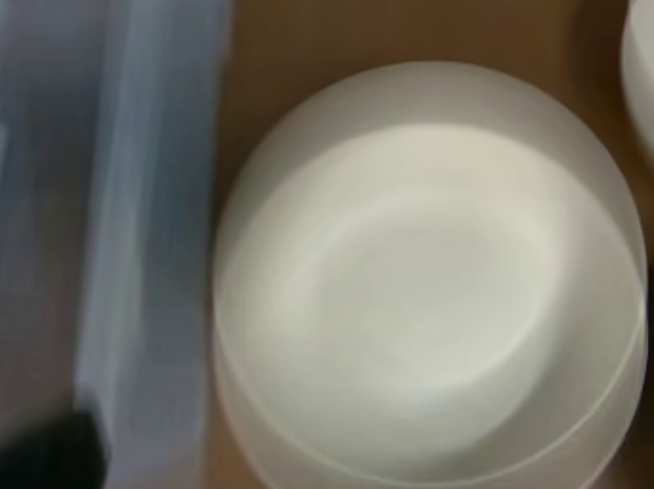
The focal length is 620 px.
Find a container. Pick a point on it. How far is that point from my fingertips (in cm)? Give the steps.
Where the fingertips would meet: at (403, 433), depth ≈ 9.5 cm
Container: at (430, 252), depth ≈ 34.6 cm
Forward = object depth - fingertip depth = 34.6 - 9.5 = 25.1 cm
Right of the fingertips ≈ 1.4 cm
Down from the fingertips ≈ -0.9 cm
Straight-line distance = sqrt(forward^2 + right^2 + down^2) = sqrt(25.1^2 + 1.4^2 + (-0.9)^2) = 25.2 cm
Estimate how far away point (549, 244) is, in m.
0.344
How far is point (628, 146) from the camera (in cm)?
35.9
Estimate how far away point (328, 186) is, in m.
0.348
